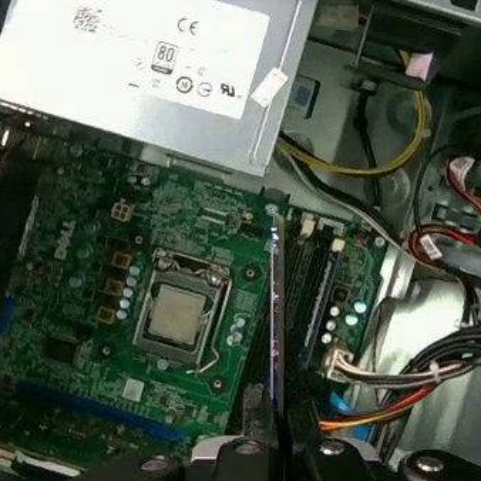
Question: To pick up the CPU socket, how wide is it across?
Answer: I'd estimate 4.8 cm.

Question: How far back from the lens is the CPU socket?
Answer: Depth: 35.9 cm.

